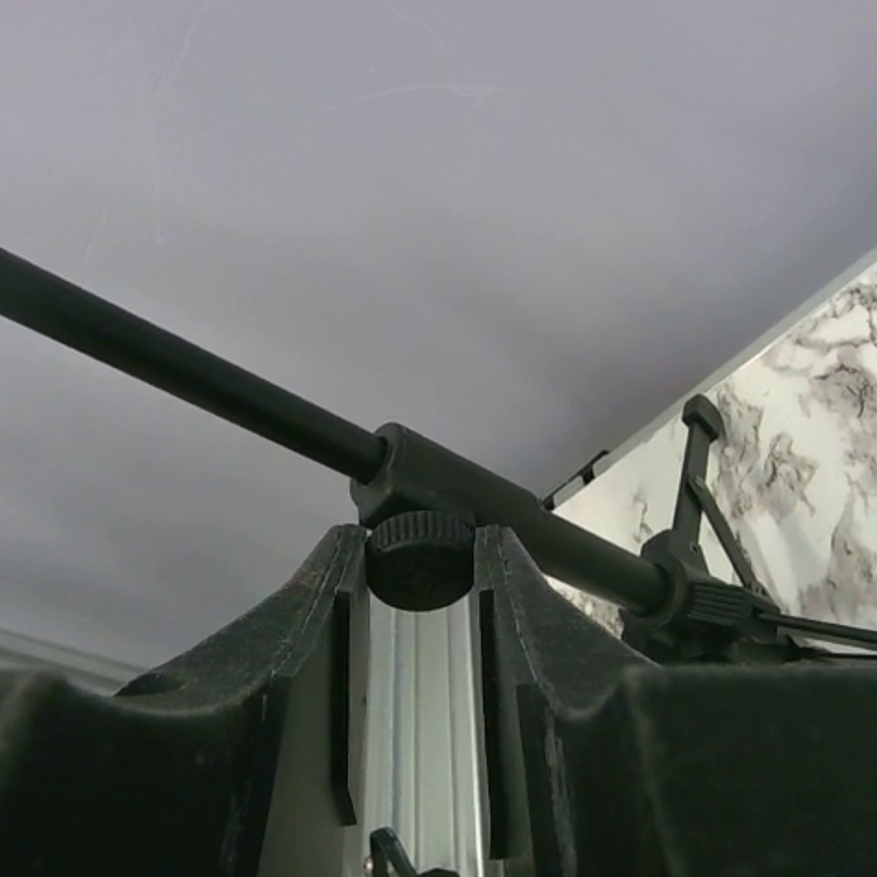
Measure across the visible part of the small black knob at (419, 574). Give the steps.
Actual span ≈ 1.9 cm
Opposite edges: (419, 511), (419, 611)
Span in the image = 611 - 511 = 100 px
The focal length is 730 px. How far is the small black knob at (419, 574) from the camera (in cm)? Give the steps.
Depth = focal length · actual span / span in the image = 730 · 1.9 / 100 = 13.9 cm
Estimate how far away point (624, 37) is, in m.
0.25
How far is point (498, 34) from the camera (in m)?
0.25
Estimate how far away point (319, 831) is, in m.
0.09
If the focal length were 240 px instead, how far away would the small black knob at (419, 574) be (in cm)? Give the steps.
Depth = focal length · actual span / span in the image = 240 · 1.9 / 100 = 4.6 cm
